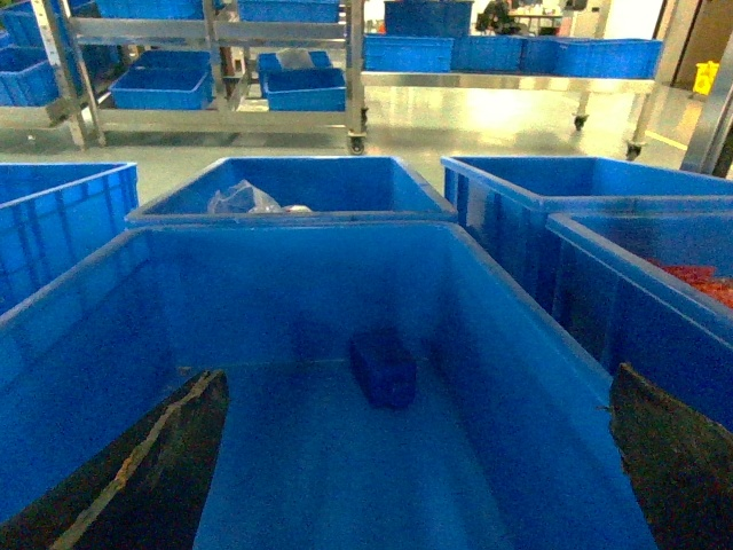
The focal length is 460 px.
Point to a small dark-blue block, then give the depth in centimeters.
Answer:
(384, 367), 42.1 centimeters

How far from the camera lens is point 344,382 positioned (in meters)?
0.472

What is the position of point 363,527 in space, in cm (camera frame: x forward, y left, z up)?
(32.6, 1.0, -17.1)

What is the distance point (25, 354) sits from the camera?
26.8 centimetres

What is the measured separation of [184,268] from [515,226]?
38.4 centimetres

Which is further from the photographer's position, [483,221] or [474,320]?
[483,221]

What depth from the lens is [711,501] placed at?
7.2cm

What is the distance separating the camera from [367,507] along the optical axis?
13.44 inches

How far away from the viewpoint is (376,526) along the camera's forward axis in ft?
1.069

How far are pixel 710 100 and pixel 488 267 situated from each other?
68.2cm

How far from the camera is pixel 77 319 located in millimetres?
322

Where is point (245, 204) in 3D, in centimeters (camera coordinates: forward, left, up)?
(67.7, 19.3, 11.9)

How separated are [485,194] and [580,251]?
0.274 meters

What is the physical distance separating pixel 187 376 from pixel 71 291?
7.60 inches

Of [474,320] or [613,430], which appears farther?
[474,320]

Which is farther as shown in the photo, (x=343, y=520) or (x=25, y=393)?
(x=343, y=520)

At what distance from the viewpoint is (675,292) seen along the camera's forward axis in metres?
0.301

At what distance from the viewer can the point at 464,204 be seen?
2.667 ft
